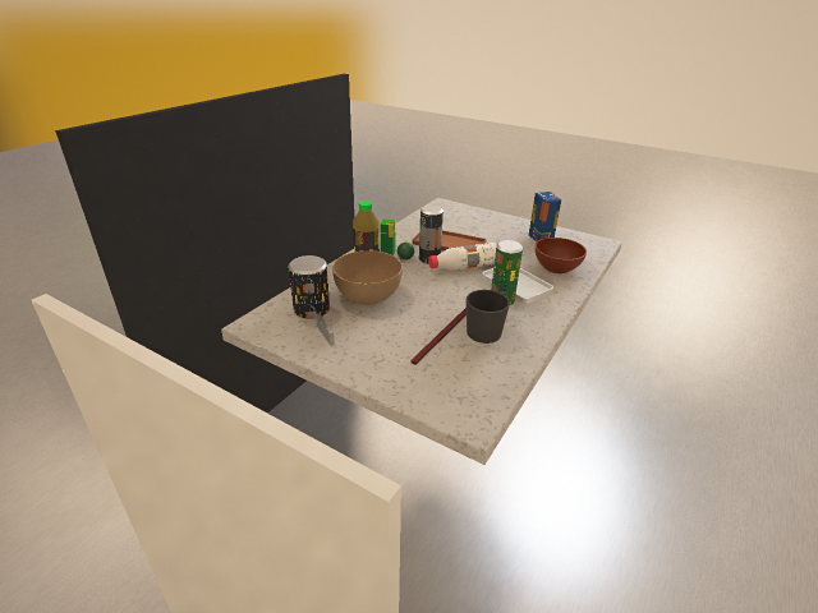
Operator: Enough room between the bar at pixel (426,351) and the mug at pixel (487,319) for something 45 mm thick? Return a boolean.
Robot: false
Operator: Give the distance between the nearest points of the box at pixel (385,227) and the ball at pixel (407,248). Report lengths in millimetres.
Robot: 12 mm
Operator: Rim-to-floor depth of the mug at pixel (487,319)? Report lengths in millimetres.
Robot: 72 mm
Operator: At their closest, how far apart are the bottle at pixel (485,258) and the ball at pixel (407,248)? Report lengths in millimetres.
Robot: 54 mm
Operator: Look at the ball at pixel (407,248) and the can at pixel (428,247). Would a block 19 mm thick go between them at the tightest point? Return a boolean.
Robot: false
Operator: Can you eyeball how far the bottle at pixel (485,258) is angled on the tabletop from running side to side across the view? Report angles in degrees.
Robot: 18°
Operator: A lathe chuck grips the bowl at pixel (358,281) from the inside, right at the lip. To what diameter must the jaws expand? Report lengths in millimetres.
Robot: 142 mm
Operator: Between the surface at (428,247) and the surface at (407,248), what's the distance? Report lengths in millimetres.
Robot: 54 mm
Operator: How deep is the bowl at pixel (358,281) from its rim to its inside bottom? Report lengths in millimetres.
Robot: 71 mm
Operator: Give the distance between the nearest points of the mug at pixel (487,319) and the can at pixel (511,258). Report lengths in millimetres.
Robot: 29 mm
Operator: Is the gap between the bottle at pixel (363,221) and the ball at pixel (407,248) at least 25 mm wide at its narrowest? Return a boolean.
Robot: true
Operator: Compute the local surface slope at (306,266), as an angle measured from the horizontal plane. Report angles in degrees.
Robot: 2°
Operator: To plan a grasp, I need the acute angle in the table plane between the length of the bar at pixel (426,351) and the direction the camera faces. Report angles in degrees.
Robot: 32°
